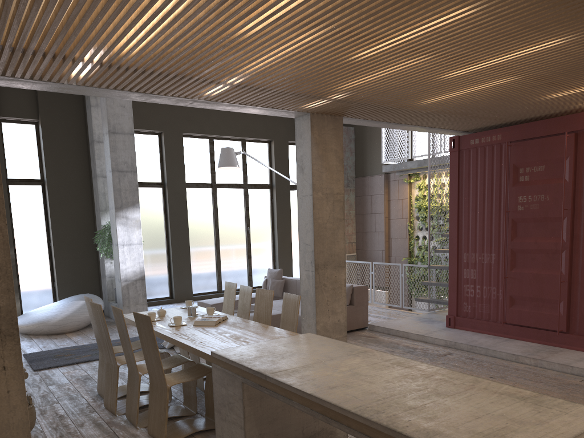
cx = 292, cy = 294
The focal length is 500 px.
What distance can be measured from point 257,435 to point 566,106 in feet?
18.4

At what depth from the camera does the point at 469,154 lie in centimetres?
775

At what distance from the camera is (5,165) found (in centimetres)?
1041

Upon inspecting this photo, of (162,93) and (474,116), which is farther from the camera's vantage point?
(474,116)

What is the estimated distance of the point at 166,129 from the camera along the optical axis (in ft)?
40.3

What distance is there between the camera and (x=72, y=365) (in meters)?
7.25

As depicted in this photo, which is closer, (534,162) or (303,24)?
(303,24)

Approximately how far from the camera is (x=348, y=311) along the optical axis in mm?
8643

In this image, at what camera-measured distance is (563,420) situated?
2464 millimetres

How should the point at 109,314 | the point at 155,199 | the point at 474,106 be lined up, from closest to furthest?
the point at 474,106
the point at 109,314
the point at 155,199

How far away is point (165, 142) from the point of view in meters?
12.3

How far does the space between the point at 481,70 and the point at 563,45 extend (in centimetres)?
75

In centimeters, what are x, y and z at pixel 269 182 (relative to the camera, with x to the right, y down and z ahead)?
(-65, -322, 1435)

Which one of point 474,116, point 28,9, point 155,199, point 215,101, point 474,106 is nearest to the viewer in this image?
point 28,9

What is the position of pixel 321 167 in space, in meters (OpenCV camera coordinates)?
(0.38, -1.59, 6.31)

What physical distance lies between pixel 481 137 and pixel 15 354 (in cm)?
706

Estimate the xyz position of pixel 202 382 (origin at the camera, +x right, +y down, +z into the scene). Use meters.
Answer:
(-1.03, 1.03, 5.80)

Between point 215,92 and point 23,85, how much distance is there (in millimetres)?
1748

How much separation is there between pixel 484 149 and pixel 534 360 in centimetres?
323

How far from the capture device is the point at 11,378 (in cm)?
258

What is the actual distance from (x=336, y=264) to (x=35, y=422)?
12.9 feet

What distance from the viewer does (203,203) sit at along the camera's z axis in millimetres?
13251

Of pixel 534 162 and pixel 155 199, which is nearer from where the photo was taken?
pixel 534 162
